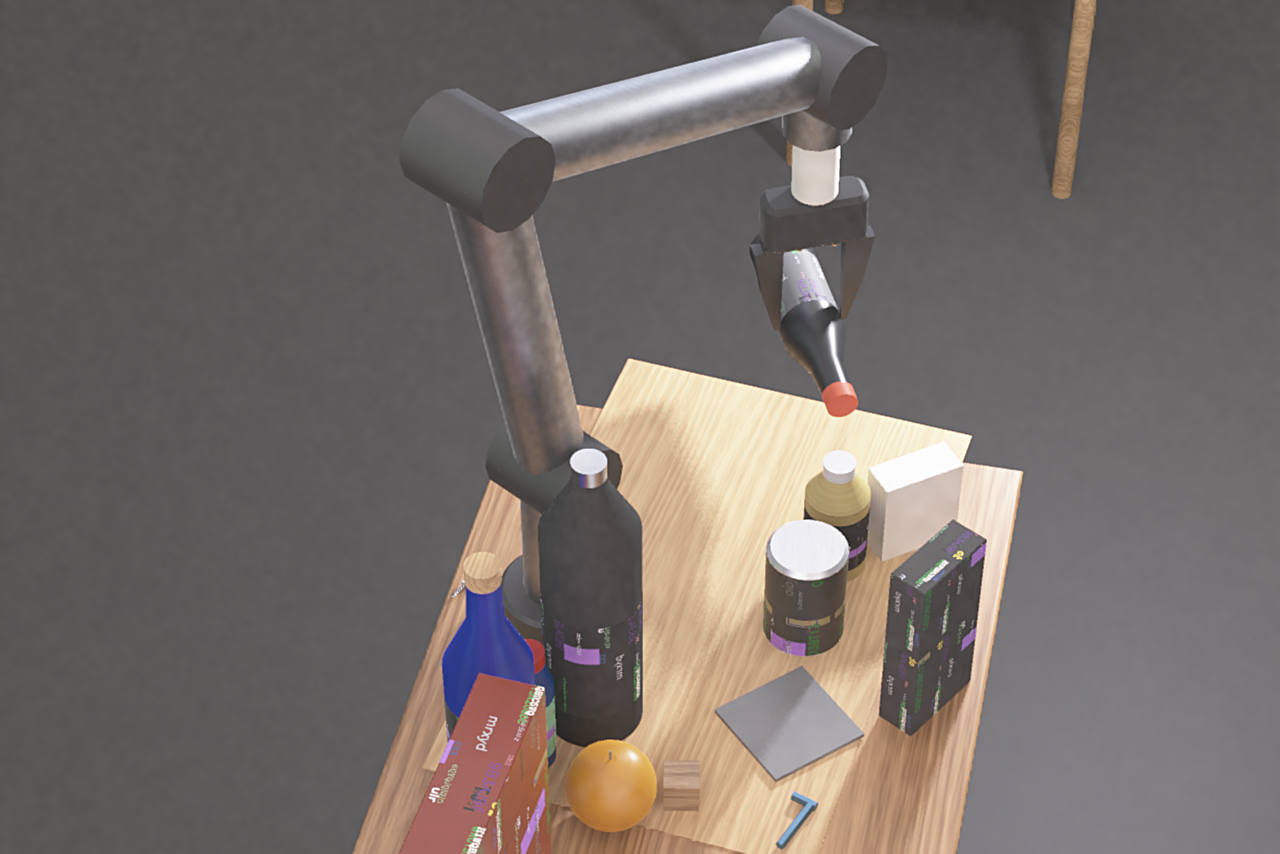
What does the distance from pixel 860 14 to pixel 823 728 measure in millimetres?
2044

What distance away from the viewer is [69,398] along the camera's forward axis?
3.753 metres

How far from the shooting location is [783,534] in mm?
2567

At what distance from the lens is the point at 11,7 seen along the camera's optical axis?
4388 mm

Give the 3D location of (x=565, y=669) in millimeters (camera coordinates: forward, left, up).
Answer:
(2468, 64, -209)

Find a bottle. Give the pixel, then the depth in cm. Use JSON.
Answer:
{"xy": [592, 605], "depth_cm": 240.3}

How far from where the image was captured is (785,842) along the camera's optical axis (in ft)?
8.025

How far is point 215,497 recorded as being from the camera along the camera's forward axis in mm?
3620

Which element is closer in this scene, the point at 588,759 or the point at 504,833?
the point at 504,833

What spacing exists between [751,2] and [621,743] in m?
2.160

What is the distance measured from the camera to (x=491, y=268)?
2.270 metres

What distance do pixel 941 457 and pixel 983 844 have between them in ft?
2.356

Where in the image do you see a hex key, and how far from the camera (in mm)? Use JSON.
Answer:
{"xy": [799, 818], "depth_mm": 2463}

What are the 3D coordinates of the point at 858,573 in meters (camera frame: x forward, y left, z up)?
(2.678, -0.204, -0.137)

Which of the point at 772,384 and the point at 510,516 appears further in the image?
the point at 772,384

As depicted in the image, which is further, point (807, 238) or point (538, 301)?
point (807, 238)

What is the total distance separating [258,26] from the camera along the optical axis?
14.273ft

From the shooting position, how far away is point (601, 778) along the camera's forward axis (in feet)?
7.932

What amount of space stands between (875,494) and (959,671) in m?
0.197
